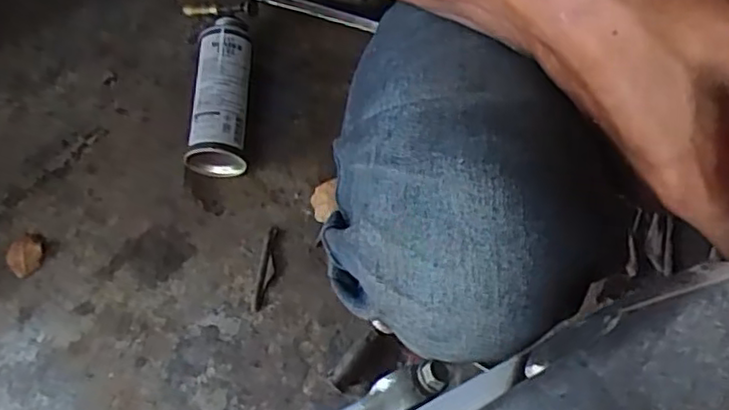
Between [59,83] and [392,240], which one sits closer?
[392,240]

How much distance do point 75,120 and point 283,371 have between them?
0.403 metres

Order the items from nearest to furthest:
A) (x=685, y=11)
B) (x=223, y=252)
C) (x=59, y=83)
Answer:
1. (x=685, y=11)
2. (x=223, y=252)
3. (x=59, y=83)

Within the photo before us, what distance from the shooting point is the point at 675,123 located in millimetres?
250

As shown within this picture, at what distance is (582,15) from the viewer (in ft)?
0.861

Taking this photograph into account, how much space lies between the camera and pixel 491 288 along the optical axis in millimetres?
248

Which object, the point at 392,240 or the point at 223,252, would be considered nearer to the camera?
the point at 392,240

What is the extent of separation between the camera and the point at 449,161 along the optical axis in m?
0.252

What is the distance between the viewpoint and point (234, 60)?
754 millimetres

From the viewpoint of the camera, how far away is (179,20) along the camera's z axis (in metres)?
0.855

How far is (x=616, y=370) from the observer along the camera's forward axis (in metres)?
0.187

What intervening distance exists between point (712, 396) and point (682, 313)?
0.031m

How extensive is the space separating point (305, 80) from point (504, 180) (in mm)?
572

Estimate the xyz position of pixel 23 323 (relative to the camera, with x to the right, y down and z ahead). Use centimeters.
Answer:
(-36.4, 12.7, 71.9)

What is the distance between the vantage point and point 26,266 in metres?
0.736

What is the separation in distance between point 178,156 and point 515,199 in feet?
1.995

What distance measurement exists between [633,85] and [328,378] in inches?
18.22

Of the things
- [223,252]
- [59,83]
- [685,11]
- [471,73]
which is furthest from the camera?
[59,83]

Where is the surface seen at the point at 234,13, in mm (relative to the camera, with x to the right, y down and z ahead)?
(-154, -227, 803)

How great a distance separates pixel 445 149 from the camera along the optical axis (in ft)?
0.842

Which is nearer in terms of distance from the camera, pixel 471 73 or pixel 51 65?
pixel 471 73

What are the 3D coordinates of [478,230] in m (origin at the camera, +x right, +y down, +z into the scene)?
(0.042, 0.009, 0.244)

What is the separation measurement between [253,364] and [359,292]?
15.65 inches
